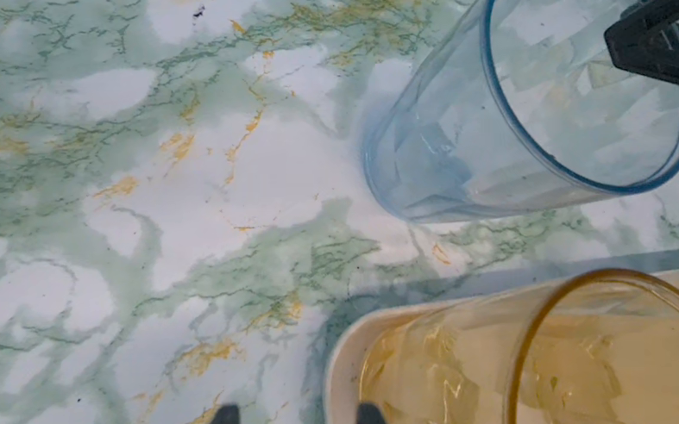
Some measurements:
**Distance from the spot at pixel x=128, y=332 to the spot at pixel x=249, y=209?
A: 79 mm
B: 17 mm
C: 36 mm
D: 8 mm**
A

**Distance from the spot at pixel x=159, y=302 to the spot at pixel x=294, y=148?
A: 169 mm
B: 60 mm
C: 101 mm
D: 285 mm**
C

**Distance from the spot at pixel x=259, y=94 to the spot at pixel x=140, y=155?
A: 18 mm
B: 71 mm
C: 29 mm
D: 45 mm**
B

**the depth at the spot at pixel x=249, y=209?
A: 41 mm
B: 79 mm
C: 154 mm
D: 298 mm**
D

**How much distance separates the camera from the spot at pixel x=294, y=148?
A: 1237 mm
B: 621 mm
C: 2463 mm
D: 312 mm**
D

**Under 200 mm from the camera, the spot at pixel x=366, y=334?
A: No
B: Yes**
A

